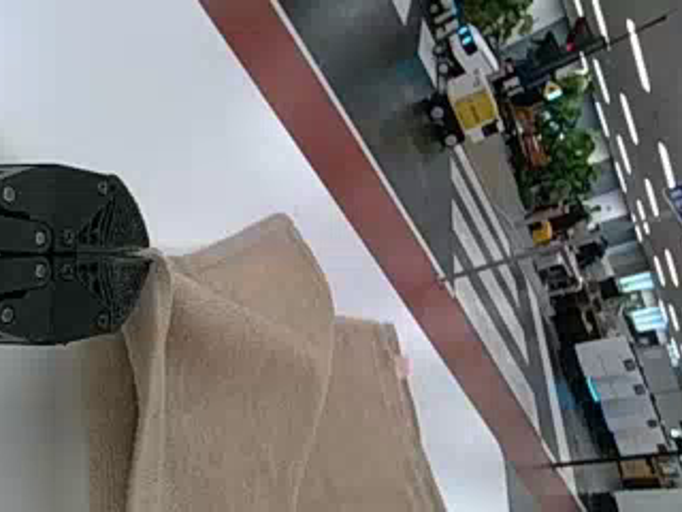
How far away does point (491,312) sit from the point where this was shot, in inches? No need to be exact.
191 inches
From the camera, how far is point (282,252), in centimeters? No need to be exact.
44 centimeters
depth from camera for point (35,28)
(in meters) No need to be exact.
0.28 meters
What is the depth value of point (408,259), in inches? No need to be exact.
126 inches
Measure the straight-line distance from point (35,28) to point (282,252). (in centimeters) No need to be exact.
26 centimeters
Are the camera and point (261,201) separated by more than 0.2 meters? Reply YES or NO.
YES
